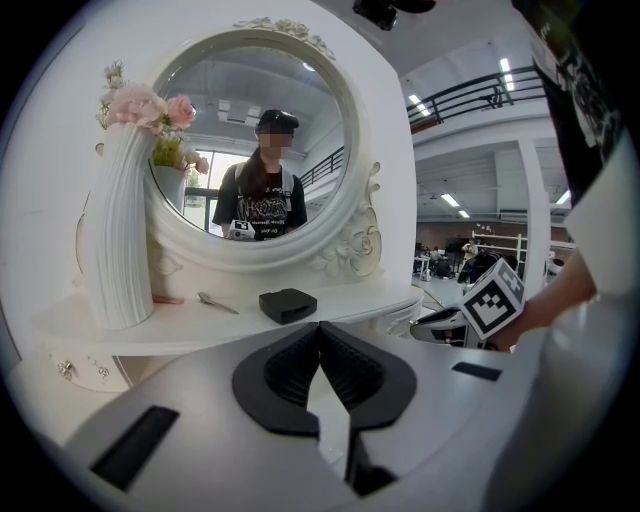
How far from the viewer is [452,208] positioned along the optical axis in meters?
3.328

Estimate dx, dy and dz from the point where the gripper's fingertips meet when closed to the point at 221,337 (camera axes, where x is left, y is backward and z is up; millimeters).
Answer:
(114, -26, -40)

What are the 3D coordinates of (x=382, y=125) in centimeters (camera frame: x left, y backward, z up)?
(-21.9, -40.4, 43.7)

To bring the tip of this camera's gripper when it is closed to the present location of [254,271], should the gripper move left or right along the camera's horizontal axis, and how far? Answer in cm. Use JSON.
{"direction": "left", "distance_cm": 11.5}

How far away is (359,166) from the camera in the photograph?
32.4 centimetres

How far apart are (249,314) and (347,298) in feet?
0.561

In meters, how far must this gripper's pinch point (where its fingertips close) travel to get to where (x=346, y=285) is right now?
0.251

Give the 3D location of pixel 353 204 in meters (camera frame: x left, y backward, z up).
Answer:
(-0.078, -0.325, 0.108)

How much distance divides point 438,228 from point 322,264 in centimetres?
530.1

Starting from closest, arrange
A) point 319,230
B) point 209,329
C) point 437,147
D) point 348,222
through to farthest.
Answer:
point 209,329 → point 319,230 → point 348,222 → point 437,147

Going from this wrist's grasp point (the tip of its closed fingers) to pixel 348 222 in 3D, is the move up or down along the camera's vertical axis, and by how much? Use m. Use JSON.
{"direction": "up", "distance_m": 0.122}

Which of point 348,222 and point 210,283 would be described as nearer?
point 210,283

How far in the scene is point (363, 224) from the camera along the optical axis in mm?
364

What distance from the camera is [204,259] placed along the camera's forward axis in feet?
0.647

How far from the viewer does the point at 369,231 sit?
37.7cm

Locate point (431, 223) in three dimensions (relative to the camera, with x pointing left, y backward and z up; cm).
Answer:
(-355.6, -406.7, 91.9)

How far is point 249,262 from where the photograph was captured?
0.231m

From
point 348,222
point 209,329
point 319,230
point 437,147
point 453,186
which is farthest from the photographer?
point 453,186

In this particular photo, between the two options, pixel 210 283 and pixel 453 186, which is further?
pixel 453 186

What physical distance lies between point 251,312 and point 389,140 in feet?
2.085

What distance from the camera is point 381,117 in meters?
0.400

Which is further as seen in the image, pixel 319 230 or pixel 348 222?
pixel 348 222

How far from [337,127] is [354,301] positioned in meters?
0.432

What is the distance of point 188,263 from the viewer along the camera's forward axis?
192 mm

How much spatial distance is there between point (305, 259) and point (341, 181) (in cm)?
19.7

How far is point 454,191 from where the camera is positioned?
9.749 ft

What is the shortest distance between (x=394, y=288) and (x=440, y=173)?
3538 millimetres
